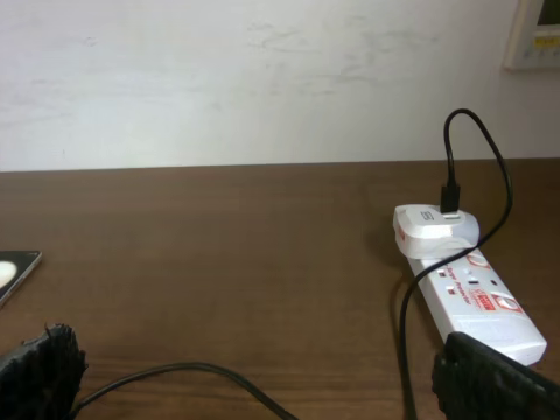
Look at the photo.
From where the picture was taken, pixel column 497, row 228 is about 0.44 metres away.
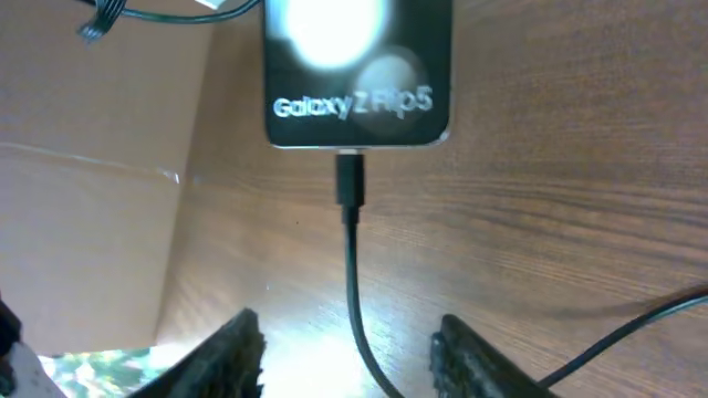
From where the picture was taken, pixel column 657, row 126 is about 0.20 metres away.
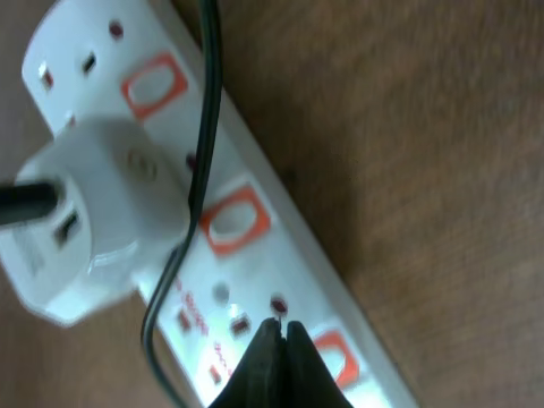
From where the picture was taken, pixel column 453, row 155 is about 0.11 metres away.
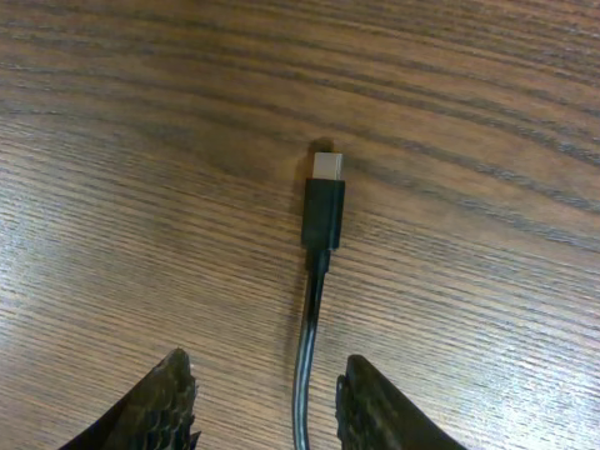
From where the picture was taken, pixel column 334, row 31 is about 0.10 metres away.
